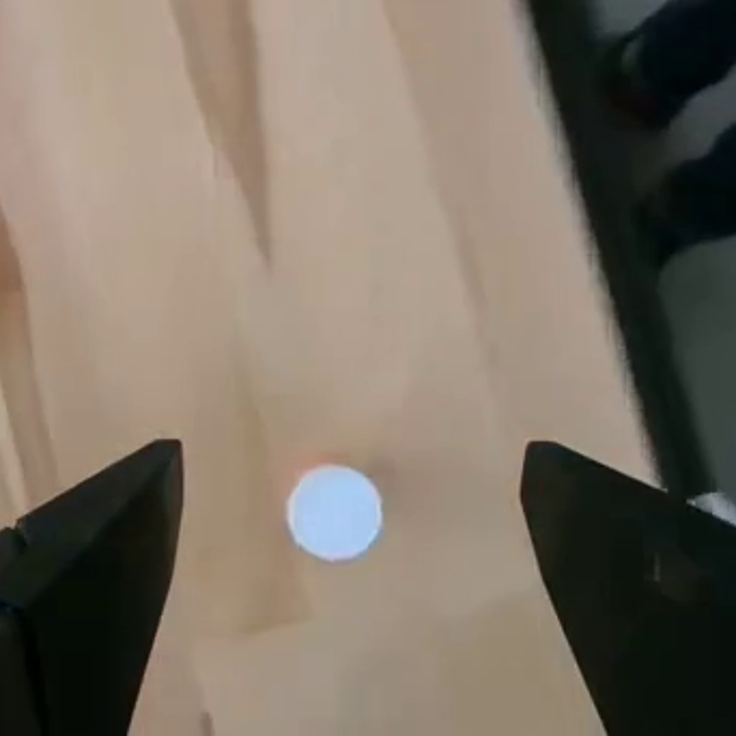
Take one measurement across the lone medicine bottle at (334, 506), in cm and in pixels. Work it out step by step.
Actual span ≈ 2.9 cm
Endpoints: (334, 463), (334, 562)
Span in the image = 562 - 463 = 99 px
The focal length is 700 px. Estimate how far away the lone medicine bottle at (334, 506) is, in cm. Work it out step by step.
Distance from the camera = focal length * actual span / span in the image = 700 * 2.9 / 99 = 20.5 cm
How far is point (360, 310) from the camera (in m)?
0.277
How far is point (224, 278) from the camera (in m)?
0.273
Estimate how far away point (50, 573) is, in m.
0.064
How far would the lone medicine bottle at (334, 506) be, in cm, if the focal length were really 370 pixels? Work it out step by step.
Distance from the camera = focal length * actual span / span in the image = 370 * 2.9 / 99 = 10.8 cm
